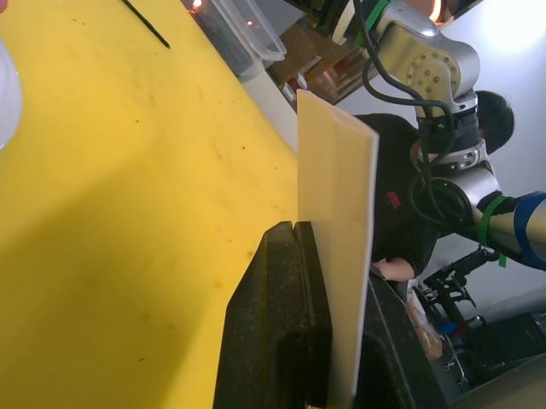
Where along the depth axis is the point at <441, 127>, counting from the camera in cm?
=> About 36.8 cm from the camera.
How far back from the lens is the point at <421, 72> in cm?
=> It's roughly 34.0 cm from the lens.
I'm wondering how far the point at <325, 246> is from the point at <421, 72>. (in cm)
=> It comes to 34.1 cm.
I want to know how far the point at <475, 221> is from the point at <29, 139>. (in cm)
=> approx 41.1 cm
